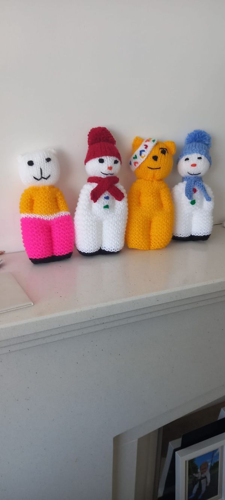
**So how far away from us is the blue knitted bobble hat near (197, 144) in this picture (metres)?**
1.102

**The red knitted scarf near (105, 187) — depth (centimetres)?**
102.0

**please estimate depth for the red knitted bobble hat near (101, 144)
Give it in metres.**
1.015

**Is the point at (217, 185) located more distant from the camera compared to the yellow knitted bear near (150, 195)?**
yes

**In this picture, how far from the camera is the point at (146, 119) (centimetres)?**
110.1

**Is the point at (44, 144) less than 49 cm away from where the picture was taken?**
no

